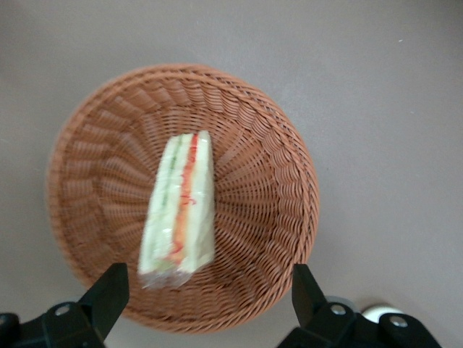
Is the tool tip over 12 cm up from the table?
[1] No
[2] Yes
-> 2
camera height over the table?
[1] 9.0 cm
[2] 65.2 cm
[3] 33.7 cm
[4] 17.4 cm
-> 3
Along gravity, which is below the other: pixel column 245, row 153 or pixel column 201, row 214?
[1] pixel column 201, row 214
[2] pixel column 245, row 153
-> 2
